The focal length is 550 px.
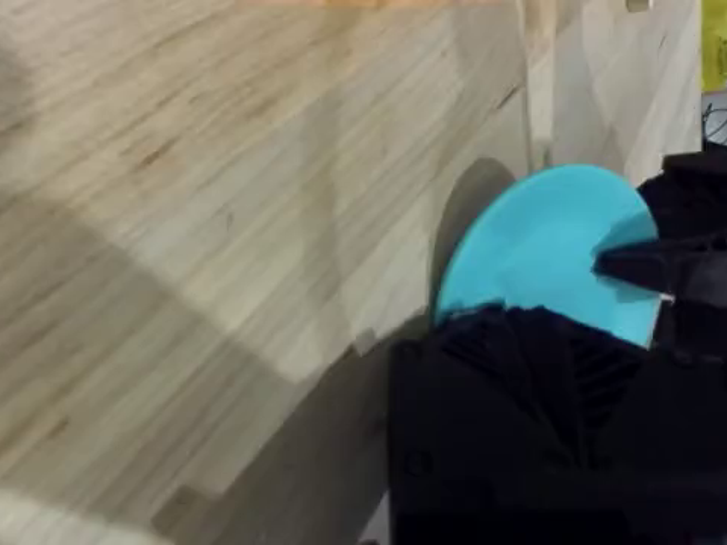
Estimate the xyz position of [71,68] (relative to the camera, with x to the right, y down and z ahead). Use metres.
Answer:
(-0.047, -0.033, 0.091)

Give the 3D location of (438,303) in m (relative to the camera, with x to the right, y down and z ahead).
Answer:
(0.025, 0.010, 0.182)

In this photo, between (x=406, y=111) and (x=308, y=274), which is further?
(x=406, y=111)

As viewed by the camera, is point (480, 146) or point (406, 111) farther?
point (480, 146)

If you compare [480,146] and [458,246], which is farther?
[480,146]

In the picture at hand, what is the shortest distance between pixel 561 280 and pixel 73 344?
0.543 feet

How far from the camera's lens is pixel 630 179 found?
18.03 inches

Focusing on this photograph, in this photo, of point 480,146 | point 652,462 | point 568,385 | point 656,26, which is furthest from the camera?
point 656,26

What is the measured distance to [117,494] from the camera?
10.1 cm

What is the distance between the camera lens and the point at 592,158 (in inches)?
13.96

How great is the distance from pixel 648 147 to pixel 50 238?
0.543 m

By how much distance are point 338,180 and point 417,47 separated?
2.34 inches

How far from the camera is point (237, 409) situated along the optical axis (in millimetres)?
124

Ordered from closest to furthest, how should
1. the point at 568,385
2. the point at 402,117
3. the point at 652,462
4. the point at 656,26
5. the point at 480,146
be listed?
the point at 652,462 < the point at 568,385 < the point at 402,117 < the point at 480,146 < the point at 656,26

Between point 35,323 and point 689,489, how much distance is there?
11.9 cm

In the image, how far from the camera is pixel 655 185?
10.41 inches

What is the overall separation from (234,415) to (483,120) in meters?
0.153

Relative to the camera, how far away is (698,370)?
0.498 feet

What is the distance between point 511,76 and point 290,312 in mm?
162

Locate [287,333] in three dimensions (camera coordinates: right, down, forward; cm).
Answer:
(-1.9, 1.5, 13.5)

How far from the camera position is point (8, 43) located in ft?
0.274

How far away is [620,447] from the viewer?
129 millimetres

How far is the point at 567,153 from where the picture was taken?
1.016 ft
